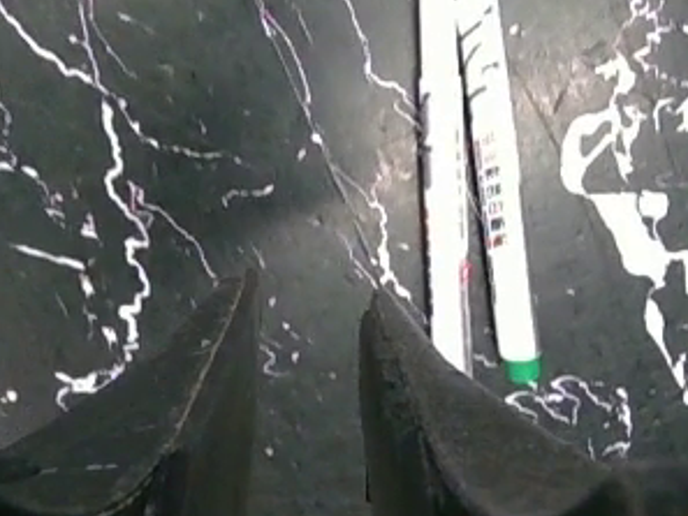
The point at (x=543, y=271) lies at roughly twenty-four centimetres from the camera.
The depth of the point at (x=427, y=258) is twenty-three centimetres.
In this photo, of the point at (x=420, y=419) and the point at (x=114, y=355), the one closer to the camera is the point at (x=420, y=419).
Going straight from the point at (x=114, y=355) to the point at (x=89, y=91) covers seven centimetres.
Between the point at (x=466, y=84) and the point at (x=543, y=271), the distance is six centimetres.
The point at (x=631, y=237) appears at a camera distance of twenty-four centimetres.
